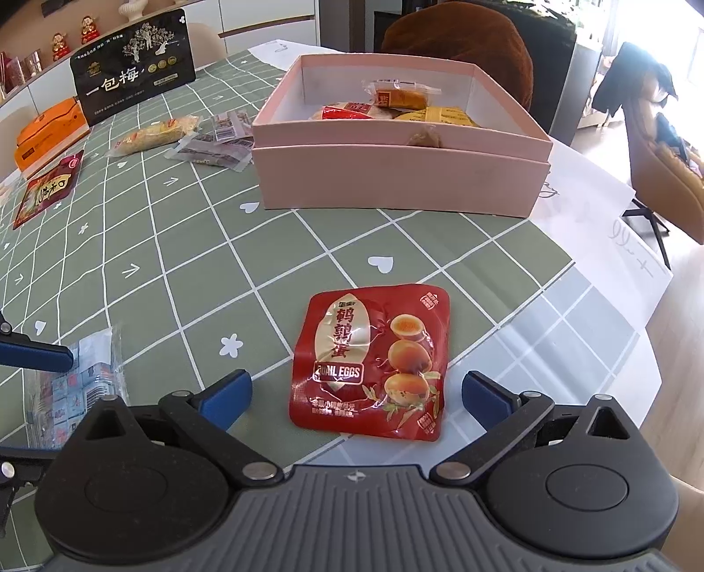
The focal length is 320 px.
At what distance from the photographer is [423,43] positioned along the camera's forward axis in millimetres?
786

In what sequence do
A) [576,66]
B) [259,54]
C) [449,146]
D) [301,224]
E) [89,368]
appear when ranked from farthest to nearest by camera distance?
[576,66] > [259,54] > [301,224] > [449,146] > [89,368]

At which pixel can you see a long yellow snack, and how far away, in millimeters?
(153,134), 295 millimeters

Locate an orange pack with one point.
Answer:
[48,132]

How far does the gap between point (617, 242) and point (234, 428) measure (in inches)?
12.18

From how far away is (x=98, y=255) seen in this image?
8.22 inches

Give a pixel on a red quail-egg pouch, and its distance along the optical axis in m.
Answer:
(373, 360), 0.147 m

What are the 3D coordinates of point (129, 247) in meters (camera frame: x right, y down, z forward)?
(-0.178, -0.039, 0.213)

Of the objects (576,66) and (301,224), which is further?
(576,66)

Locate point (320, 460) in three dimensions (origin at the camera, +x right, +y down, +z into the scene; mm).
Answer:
(-16, 74, 135)

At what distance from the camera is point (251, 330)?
0.173 m

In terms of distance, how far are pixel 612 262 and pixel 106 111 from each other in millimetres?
778

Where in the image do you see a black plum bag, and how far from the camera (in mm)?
[131, 84], 405 mm

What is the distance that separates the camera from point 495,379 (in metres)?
0.157

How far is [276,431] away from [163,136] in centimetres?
34.5

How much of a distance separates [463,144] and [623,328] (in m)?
0.167

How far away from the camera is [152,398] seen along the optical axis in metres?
0.148

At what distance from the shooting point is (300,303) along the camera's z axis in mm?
183

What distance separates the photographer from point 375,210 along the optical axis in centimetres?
22.7

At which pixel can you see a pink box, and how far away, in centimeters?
(395, 185), 21.0 centimeters

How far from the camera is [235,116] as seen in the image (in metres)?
0.311

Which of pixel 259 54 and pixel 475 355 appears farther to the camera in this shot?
pixel 259 54
